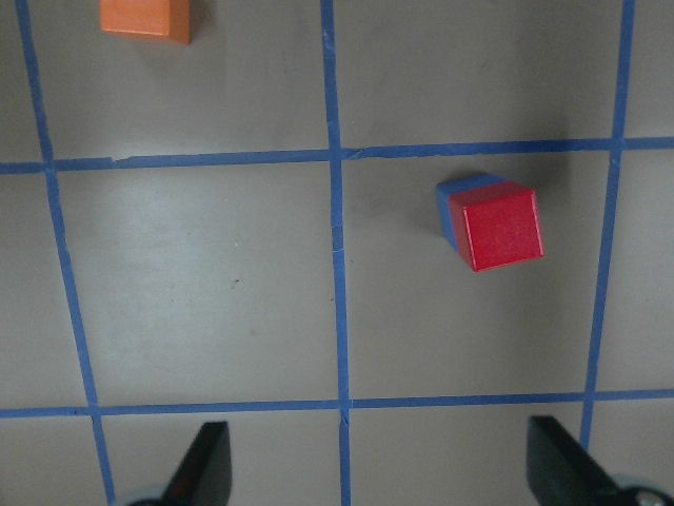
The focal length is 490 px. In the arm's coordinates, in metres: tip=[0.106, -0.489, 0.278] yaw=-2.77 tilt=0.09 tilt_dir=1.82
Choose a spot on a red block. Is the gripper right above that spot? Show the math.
Red block: at (495, 216)
Where the gripper would land: (356, 256)
Error right in the image ≈ 0.092 m
Error up in the image ≈ 0.046 m
Image right, in the arm's axes = (cos(yaw), sin(yaw)) = (cos(-2.77), sin(-2.77)) = (-0.932, -0.363)
Image up, in the arm's axes = (-sin(yaw), cos(yaw)) = (0.363, -0.932)
Move = error right × image right + error up × image up = 0.092 × (-0.932, -0.363) + 0.046 × (0.363, -0.932) = (-0.069, -0.076) m
New position = tip + move = (0.106, -0.489) + (-0.069, -0.076) = (0.037, -0.565) m
Distance to move = √((-0.069)² + (-0.076)²) = 0.103 m
Lined up (within 0.02 m)? 0.103 ≥ 0.02, so no
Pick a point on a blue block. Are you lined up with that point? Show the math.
Blue block: at (448, 189)
Where the gripper would land: (356, 256)
Error right in the image ≈ 0.074 m
Error up in the image ≈ 0.060 m
Image right, in the arm's axes = (cos(yaw), sin(yaw)) = (cos(-2.77), sin(-2.77)) = (-0.932, -0.363)
Image up, in the arm's axes = (-sin(yaw), cos(yaw)) = (0.363, -0.932)
Move = error right × image right + error up × image up = 0.074 × (-0.932, -0.363) + 0.060 × (0.363, -0.932) = (-0.047, -0.083) m
New position = tip + move = (0.106, -0.489) + (-0.047, -0.083) = (0.059, -0.572) m
Distance to move = √((-0.047)² + (-0.083)²) = 0.095 m
Lined up (within 0.02 m)? 0.095 ≥ 0.02, so no
